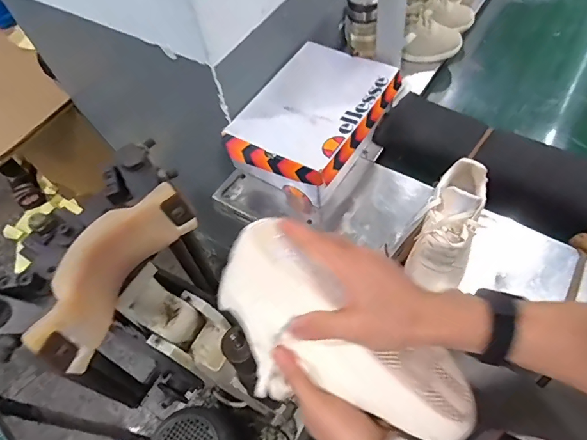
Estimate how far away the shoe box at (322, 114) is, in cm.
85.9
